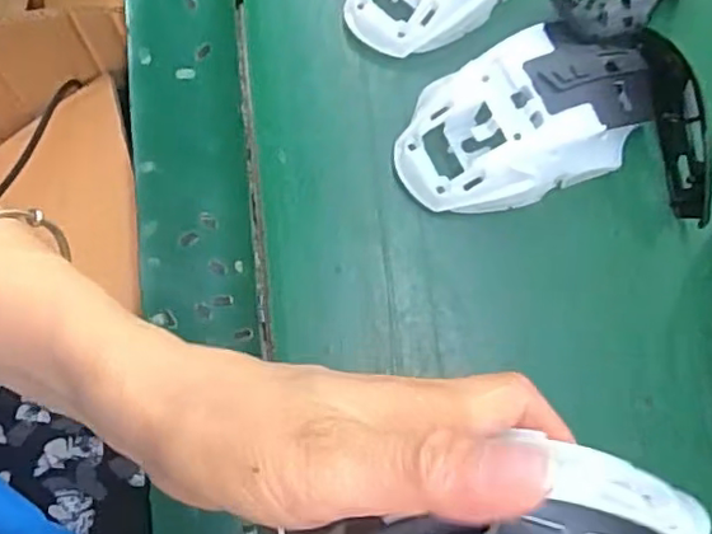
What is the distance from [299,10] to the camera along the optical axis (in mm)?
354

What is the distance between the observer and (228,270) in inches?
12.25

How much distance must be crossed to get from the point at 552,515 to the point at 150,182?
22.5 cm

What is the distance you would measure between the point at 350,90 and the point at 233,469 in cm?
21.4

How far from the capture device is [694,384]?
31.6 cm

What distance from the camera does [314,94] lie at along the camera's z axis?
1.129 feet

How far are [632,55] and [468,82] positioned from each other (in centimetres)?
7.9

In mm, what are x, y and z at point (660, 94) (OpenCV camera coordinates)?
(134, -76, 332)

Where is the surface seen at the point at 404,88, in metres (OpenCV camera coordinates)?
(0.022, -0.082, 0.341)

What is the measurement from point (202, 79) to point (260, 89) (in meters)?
0.027

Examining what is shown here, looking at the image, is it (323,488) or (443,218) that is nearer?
(323,488)

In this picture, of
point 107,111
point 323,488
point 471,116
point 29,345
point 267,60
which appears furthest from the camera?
point 107,111

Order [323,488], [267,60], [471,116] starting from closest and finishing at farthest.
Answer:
[323,488], [471,116], [267,60]

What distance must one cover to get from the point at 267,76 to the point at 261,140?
0.033 metres

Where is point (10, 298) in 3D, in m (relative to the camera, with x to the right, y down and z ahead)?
(-0.109, 0.010, 0.223)

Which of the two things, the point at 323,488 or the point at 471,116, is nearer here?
the point at 323,488

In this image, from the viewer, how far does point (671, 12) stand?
0.372 meters

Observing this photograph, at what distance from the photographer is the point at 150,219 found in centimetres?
31.6

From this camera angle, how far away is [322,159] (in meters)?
0.333

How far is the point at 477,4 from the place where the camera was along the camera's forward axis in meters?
0.335

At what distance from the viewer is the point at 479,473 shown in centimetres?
16.1

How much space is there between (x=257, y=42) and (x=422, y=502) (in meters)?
0.256

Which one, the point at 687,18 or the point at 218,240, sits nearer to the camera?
the point at 218,240
